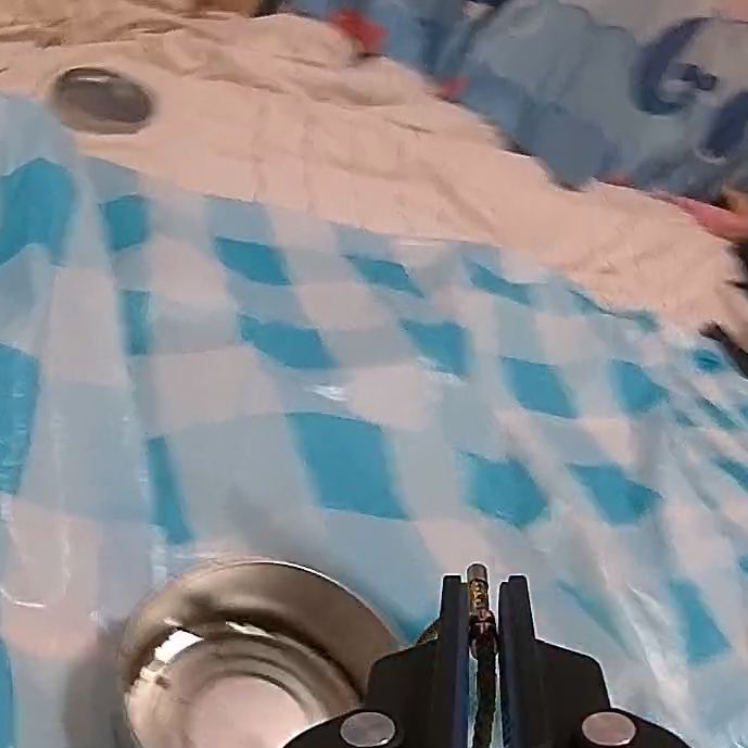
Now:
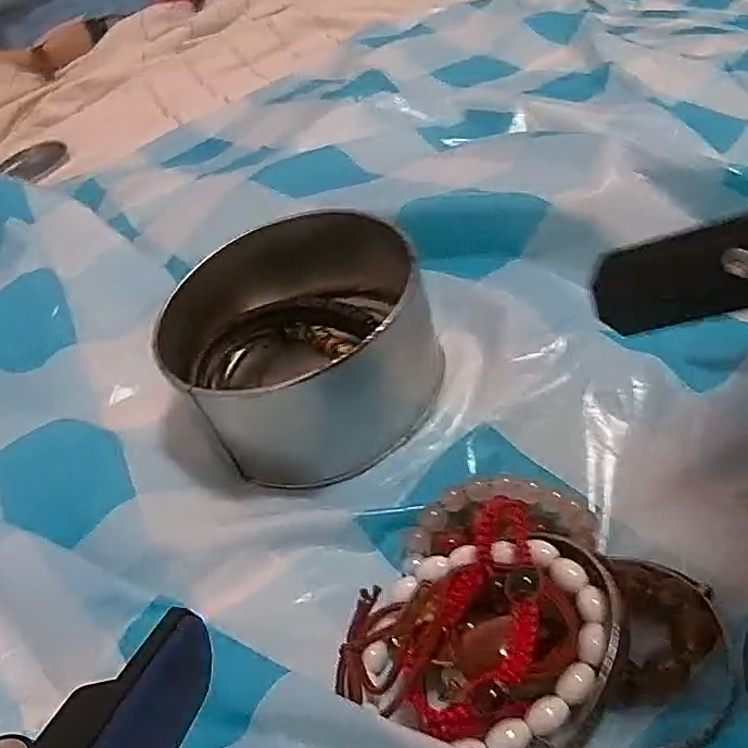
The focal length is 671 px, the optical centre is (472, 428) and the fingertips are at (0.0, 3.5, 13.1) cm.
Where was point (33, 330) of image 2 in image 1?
out of view
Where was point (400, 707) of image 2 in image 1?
out of view
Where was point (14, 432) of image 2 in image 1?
out of view
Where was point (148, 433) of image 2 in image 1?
[49, 680]
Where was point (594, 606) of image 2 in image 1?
out of view
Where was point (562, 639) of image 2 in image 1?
out of view
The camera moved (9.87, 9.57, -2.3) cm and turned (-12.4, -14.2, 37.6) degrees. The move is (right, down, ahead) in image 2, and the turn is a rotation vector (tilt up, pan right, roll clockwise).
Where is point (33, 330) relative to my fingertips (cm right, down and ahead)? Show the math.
Same point in image 1: out of view, so can't triangulate
Depth ≈ 26.2 cm
Right of the camera ≈ -20.5 cm
Down from the camera ≈ -4.6 cm
Offset = (right, down, depth) - fingertips = (-20.5, -4.6, 26.2) - (0.0, 3.5, 13.1) = (-20.5, -8.1, 13.1) cm
Between the fingers? no
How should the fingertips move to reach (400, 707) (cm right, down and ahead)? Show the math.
Same point in image 1: out of view, so can't triangulate
Depth ≈ 14.9 cm
Right of the camera ≈ -1.7 cm
Down from the camera ≈ 6.6 cm
Offset = (right, down, depth) - fingertips = (-1.7, 6.6, 14.9) - (0.0, 3.5, 13.1) = (-1.7, 3.1, 1.8) cm
Between the fingers? no
